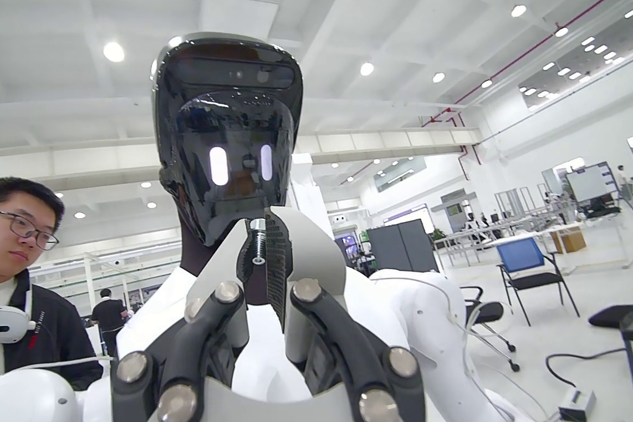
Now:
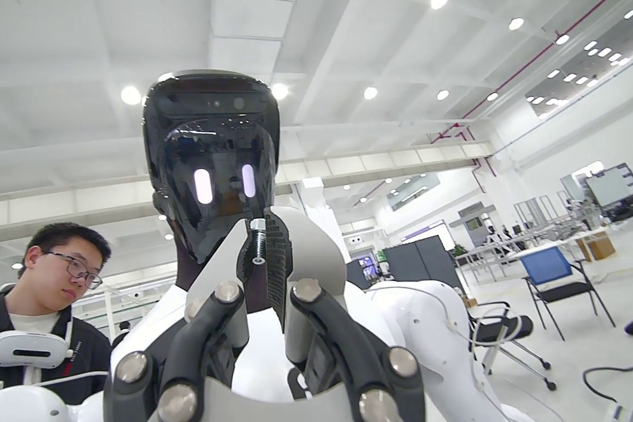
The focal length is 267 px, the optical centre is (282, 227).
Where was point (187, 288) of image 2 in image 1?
[193, 274]
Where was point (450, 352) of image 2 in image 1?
[447, 342]
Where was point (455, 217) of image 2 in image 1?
[437, 202]
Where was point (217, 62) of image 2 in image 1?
[209, 21]
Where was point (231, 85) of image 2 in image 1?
[254, 54]
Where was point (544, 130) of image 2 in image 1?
[532, 122]
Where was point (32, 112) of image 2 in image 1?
[5, 64]
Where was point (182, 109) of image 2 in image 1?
[200, 78]
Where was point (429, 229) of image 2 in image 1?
[412, 212]
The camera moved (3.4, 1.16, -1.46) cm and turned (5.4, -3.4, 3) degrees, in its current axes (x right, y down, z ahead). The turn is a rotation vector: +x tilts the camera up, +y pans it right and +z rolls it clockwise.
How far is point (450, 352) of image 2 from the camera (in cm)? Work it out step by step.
Same point in image 1: (447, 342)
Lens distortion: too large to triangulate
Depth ≈ 33.9 cm
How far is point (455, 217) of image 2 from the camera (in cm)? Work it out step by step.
Same point in image 1: (437, 202)
Lens distortion: too large to triangulate
Depth ≈ 611.6 cm
